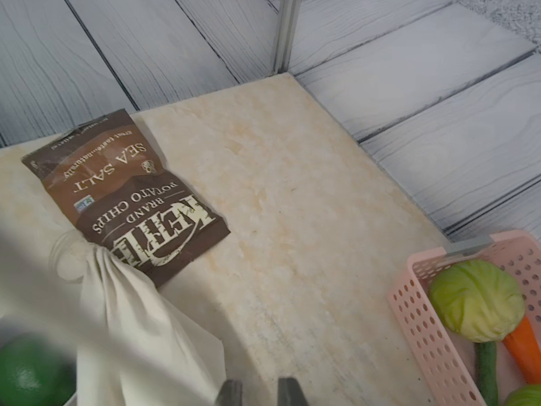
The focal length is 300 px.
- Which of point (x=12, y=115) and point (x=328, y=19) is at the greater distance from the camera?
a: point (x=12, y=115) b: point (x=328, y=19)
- b: point (x=328, y=19)
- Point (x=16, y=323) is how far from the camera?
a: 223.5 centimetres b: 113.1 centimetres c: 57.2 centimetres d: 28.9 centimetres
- d: 28.9 centimetres
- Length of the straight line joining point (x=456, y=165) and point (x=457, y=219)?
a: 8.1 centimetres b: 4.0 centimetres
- a: 8.1 centimetres
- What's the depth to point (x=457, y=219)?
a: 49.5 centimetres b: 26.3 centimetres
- a: 49.5 centimetres
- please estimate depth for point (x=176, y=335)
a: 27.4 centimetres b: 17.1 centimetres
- a: 27.4 centimetres
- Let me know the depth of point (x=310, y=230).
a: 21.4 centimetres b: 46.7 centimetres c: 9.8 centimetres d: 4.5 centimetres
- b: 46.7 centimetres
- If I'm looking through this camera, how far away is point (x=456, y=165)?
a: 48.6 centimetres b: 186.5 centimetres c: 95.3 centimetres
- a: 48.6 centimetres
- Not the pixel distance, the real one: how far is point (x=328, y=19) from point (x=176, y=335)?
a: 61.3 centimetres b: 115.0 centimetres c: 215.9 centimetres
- a: 61.3 centimetres
